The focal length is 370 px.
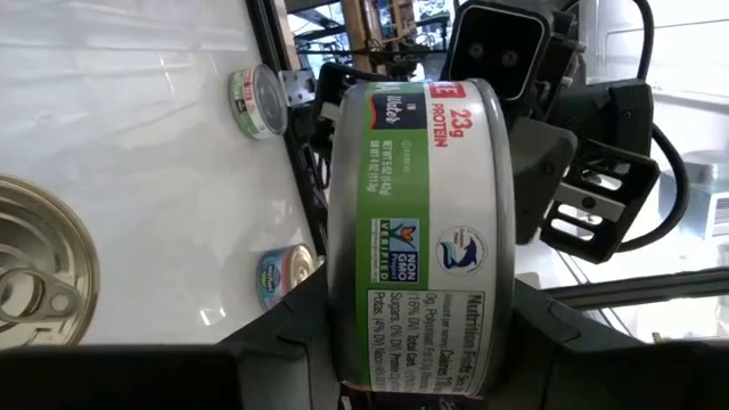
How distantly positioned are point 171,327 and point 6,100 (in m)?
0.175

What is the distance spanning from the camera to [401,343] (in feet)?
0.233

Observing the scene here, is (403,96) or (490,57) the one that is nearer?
(403,96)

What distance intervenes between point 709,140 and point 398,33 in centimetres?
229.7

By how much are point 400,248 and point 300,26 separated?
2731 millimetres

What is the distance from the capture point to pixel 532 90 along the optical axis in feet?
0.642

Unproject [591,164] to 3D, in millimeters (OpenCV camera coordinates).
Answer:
(110, -22, 181)

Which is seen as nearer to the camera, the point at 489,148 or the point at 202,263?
the point at 489,148

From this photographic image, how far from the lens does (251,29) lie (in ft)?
1.655

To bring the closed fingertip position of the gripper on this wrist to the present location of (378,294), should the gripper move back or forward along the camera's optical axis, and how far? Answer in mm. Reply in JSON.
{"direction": "back", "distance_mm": 42}

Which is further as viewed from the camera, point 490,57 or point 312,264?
point 312,264

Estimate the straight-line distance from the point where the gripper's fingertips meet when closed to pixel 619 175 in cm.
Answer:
13.2

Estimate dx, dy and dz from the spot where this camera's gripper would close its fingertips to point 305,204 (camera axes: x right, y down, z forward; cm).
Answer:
(-11.0, -2.6, 48.7)

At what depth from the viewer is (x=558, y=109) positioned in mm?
233

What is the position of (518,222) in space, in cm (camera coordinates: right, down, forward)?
(7.2, 0.7, 17.6)

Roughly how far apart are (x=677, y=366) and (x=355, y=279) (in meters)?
0.046

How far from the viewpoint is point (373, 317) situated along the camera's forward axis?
2.73 inches

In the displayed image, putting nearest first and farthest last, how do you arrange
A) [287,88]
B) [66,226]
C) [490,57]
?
[66,226] < [490,57] < [287,88]

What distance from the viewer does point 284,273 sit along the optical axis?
0.406 metres

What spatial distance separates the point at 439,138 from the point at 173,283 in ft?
0.928

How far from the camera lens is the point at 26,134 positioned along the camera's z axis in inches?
7.79

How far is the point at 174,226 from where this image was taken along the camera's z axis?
300 millimetres

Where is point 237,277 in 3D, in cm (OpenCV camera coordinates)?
(-13.4, 7.1, 37.8)

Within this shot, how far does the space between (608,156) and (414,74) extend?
6.029ft

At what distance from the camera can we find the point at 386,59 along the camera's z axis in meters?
1.824

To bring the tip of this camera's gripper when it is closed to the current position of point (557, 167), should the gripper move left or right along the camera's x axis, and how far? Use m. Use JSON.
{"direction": "right", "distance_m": 0.075}

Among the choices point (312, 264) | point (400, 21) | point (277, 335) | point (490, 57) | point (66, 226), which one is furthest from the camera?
point (400, 21)
